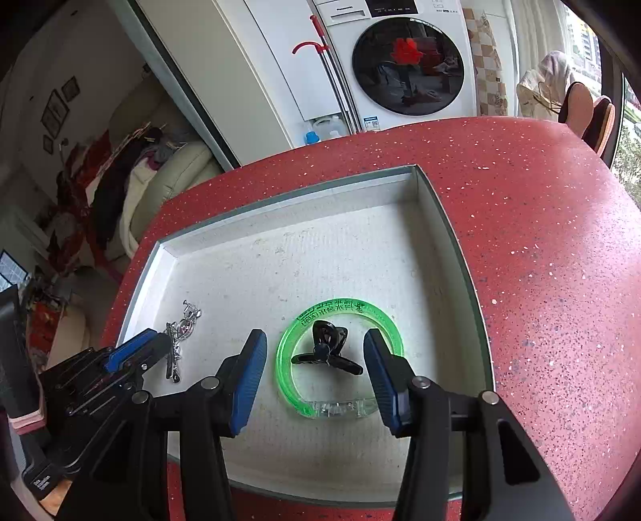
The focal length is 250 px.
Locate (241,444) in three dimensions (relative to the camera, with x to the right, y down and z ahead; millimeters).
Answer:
(-47, 112, 128)

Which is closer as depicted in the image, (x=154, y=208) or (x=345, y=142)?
(x=345, y=142)

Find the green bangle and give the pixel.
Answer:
(342,306)

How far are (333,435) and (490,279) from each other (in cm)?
13.9

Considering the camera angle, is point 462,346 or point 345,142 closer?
point 462,346

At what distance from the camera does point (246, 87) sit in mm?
662

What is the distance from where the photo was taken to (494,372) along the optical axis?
10.4 centimetres

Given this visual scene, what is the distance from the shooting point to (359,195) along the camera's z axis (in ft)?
0.633

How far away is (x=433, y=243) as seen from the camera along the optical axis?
158 millimetres

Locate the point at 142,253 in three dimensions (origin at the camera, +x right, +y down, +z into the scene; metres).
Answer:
(-0.285, -0.033, 0.339)

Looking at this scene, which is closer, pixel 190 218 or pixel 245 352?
pixel 245 352

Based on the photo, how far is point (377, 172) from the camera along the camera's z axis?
174 mm

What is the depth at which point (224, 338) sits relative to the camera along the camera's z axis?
0.179 meters

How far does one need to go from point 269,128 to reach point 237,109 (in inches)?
5.89

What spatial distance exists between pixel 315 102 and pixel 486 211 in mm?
1117

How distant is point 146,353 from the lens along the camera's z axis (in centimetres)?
14.6

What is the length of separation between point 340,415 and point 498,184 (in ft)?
0.754

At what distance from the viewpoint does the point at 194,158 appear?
836mm
